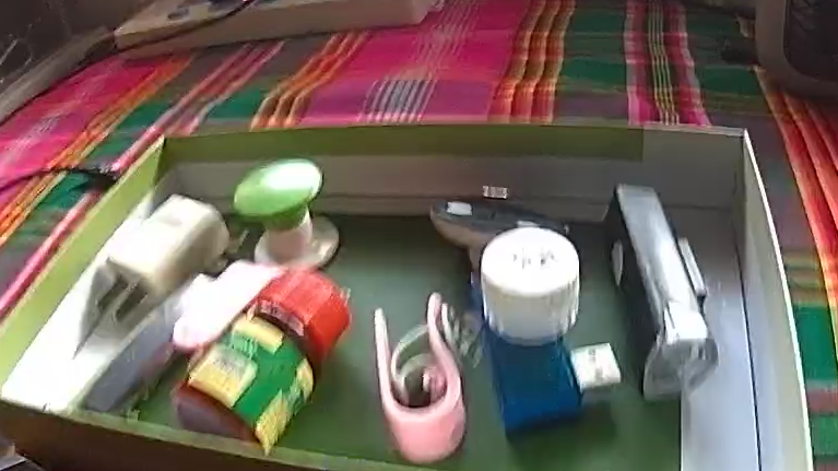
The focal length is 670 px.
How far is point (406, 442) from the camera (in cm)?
17.6
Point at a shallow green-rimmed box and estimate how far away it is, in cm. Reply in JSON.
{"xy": [716, 466], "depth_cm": 17.2}
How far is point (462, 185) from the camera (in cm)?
25.7
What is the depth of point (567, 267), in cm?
18.1
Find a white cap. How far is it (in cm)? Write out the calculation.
Location: (527, 268)
Opposite edges: (530, 226), (530, 343)
Size in the image = 343 − 226 = 117 px
True size ≈ 3.4 cm
Depth = focal length × true size ÷ size in the image = 670 × 3.4 ÷ 117 = 19.5 cm
